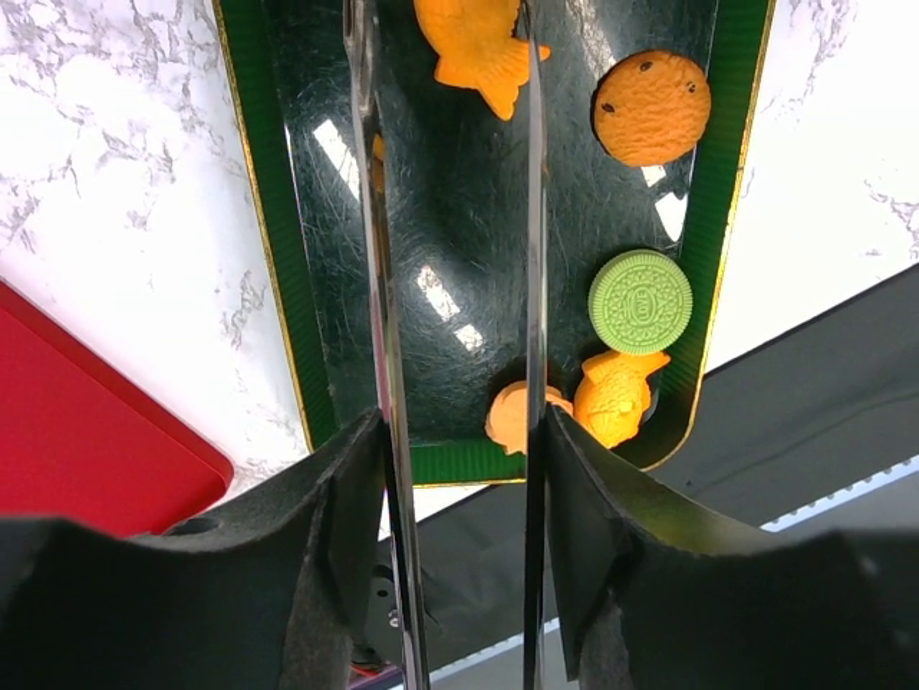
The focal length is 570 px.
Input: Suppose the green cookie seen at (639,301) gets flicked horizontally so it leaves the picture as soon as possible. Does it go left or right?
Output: right
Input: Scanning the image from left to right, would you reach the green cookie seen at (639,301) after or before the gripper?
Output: after
